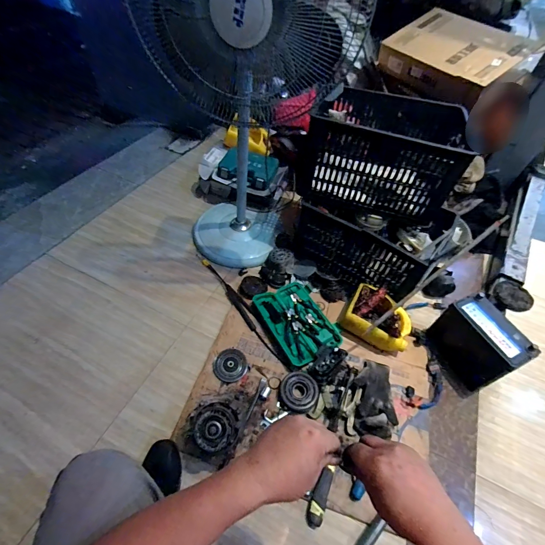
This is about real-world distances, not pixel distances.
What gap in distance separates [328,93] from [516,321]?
1.128m

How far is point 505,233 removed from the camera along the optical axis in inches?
55.93

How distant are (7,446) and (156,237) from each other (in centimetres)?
81.1

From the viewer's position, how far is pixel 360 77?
161.3cm

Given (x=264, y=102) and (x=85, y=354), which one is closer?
(x=85, y=354)

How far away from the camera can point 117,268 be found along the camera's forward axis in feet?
3.725

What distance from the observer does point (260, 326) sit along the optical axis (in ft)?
3.493

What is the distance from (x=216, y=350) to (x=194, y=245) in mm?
502

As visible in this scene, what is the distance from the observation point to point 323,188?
42.25 inches

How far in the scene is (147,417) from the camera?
0.860 metres

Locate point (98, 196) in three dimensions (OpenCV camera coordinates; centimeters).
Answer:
(-80.7, -35.3, 141.3)

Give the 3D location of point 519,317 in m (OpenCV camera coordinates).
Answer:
(0.984, 0.178, 1.213)

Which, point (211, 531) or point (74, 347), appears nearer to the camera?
point (211, 531)

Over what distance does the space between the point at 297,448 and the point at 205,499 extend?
107mm

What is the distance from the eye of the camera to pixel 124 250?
3.921 ft

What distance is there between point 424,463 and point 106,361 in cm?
87.7

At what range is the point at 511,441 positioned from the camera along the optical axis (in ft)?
2.959

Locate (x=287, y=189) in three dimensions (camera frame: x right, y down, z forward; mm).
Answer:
(78, -448, 1638)

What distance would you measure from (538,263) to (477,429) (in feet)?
3.466

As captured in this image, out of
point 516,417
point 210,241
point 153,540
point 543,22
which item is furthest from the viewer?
point 543,22

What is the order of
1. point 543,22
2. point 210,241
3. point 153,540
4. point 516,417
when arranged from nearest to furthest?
point 153,540 → point 516,417 → point 210,241 → point 543,22

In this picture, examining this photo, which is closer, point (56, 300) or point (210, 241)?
point (56, 300)

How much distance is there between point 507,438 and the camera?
90.7 centimetres
